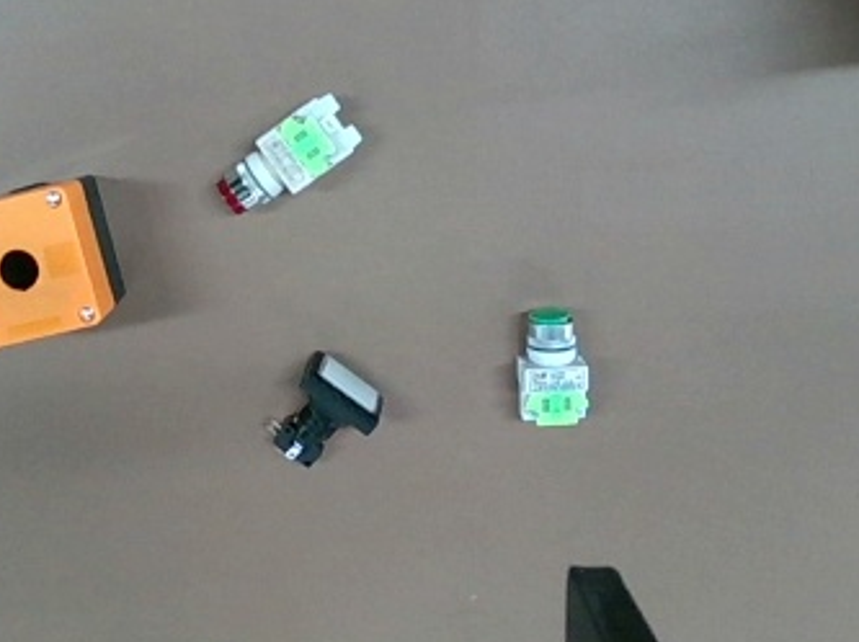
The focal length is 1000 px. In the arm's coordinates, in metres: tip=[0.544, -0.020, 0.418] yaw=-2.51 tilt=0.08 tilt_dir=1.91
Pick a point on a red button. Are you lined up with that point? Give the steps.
Red button: pixel (287, 153)
Going straight down, the gripper lands at: (339, 202)
Error right in the image: about -0.027 m
Error up in the image: about 0.032 m
Image right, in the arm's axes = (cos(yaw), sin(yaw)) = (cos(-2.51), sin(-2.51)) = (-0.807, -0.590)
Image up, in the arm's axes = (-sin(yaw), cos(yaw)) = (0.590, -0.807)
Move = error right * image right + error up * image up = -0.027 * (-0.807, -0.590) + 0.032 * (0.590, -0.807) = (0.041, -0.010) m
Goal = tip + move = (0.544, -0.020) + (0.041, -0.010) = (0.585, -0.030) m
Distance to move = sqrt(0.041^2 + (-0.010)^2) = 0.042 m
Lined up (within 0.02 m)? 0.042 >= 0.02, so no
